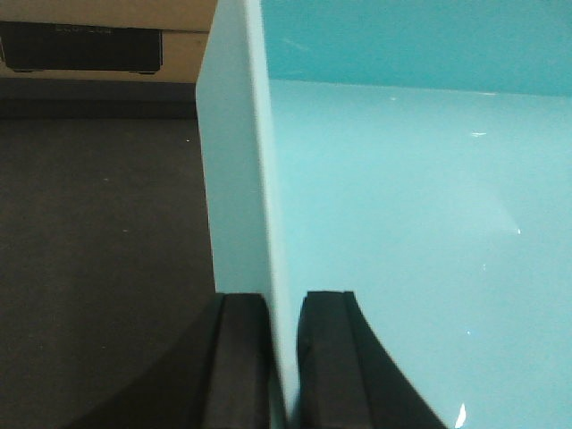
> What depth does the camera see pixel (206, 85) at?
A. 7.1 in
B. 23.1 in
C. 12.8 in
A
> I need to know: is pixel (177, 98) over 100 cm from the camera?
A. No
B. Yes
A
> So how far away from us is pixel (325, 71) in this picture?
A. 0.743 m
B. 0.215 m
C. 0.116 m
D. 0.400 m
B
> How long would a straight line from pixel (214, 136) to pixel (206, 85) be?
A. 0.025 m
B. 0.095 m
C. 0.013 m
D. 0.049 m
A
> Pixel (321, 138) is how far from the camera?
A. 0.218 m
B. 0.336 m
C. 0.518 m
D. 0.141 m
A
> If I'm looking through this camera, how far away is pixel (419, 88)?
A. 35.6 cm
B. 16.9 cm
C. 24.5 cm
C
